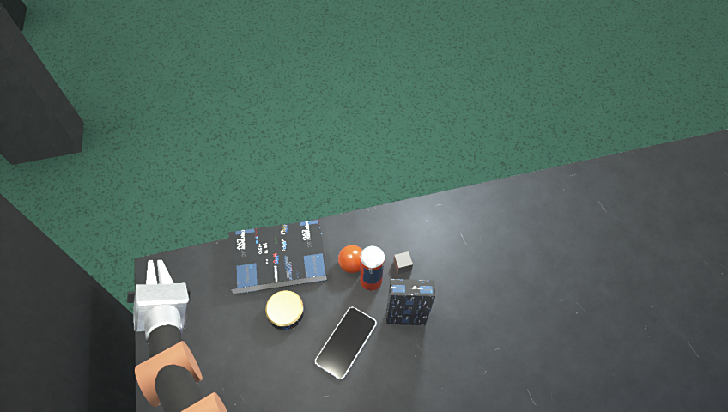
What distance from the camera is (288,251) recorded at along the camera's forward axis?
1.173 meters

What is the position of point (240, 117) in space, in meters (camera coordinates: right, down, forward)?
(-0.589, -0.425, 2.306)

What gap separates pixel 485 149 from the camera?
2212 mm

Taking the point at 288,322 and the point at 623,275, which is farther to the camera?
the point at 623,275

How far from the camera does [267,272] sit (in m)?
1.141

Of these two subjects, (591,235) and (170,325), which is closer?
(170,325)

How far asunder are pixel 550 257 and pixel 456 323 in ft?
1.007

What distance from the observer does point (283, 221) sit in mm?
1993

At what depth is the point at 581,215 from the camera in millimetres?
1276

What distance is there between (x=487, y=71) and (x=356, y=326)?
1825 millimetres

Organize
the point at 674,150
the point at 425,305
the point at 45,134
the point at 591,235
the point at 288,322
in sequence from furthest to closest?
the point at 45,134 > the point at 674,150 > the point at 591,235 > the point at 288,322 > the point at 425,305

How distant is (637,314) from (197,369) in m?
0.992

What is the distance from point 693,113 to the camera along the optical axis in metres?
2.349

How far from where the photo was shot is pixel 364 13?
275.1 cm

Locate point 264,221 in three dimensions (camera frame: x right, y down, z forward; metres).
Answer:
(-0.410, 0.062, 1.992)

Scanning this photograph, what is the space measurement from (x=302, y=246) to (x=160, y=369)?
608mm

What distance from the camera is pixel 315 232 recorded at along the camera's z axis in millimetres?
1203
